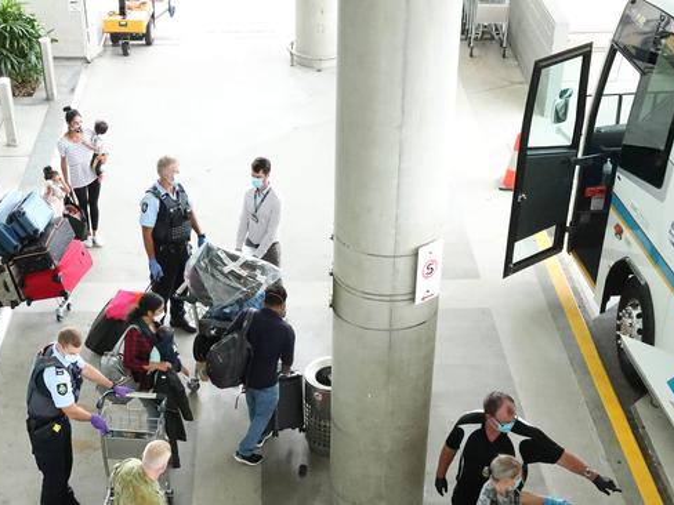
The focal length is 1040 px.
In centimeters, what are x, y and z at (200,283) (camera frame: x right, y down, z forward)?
(-116, 27, 882)

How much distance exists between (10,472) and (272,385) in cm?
225

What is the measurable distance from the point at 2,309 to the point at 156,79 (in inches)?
231

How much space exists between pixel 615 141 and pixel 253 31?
28.0 feet

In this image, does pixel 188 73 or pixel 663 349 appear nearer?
pixel 663 349

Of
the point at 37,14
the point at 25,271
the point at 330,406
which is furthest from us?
the point at 37,14

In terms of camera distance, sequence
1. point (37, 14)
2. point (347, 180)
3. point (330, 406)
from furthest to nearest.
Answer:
1. point (37, 14)
2. point (330, 406)
3. point (347, 180)

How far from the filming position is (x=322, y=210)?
11858 mm

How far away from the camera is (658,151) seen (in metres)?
8.83

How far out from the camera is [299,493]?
8082mm

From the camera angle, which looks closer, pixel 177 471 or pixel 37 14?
pixel 177 471

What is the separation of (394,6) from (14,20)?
1014cm

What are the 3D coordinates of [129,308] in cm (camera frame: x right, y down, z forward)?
(-180, 48, 895)

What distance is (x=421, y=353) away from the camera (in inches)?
275

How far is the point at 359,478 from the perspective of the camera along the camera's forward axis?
7473 millimetres

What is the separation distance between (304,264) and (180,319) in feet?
5.51

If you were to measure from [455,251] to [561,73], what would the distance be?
10.9ft

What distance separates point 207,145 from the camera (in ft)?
43.3

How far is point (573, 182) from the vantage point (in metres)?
10.0

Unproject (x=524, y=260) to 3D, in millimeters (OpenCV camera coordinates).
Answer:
(1744, 71, 9696)

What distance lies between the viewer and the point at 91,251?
11003mm

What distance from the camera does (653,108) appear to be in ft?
29.5

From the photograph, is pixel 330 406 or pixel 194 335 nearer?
pixel 330 406
